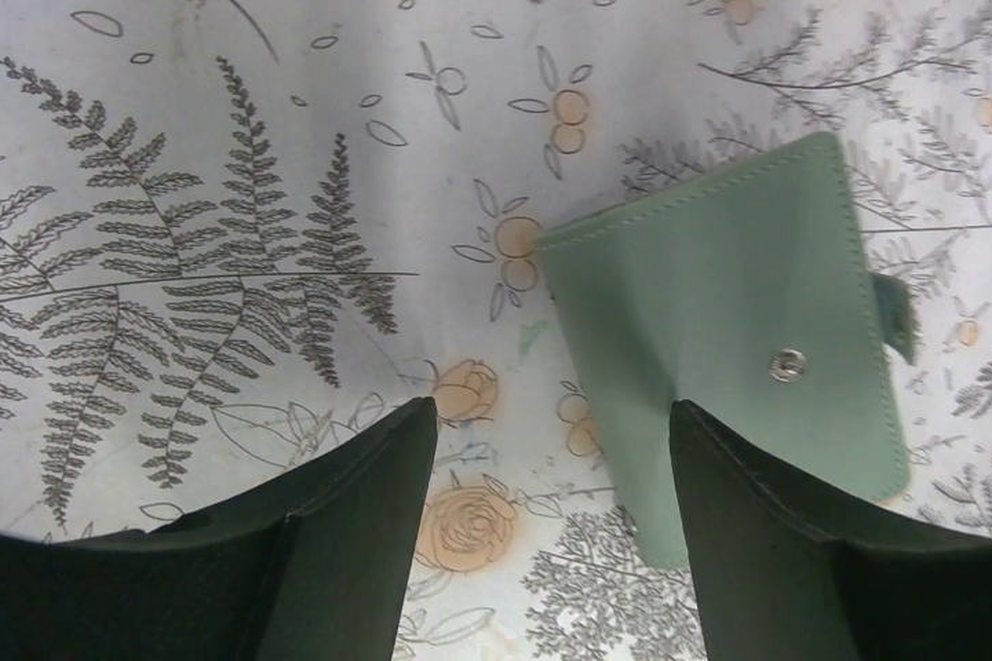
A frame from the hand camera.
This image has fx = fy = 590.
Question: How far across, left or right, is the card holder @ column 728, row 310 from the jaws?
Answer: 43 mm to the right

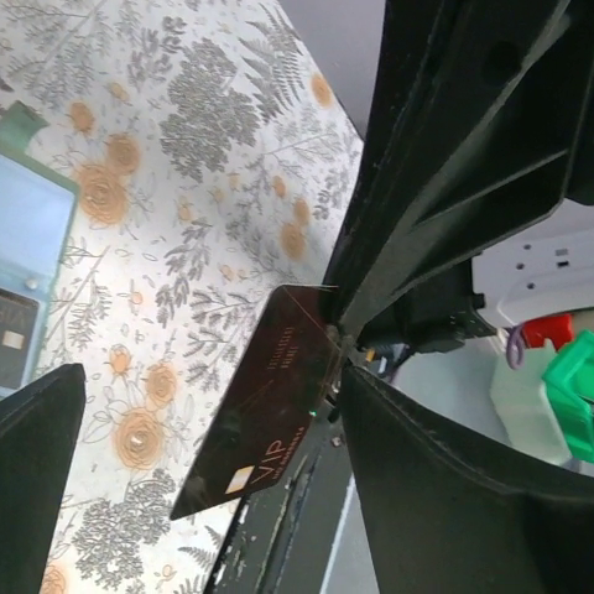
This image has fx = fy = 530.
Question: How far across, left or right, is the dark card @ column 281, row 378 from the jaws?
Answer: 20 mm to the right

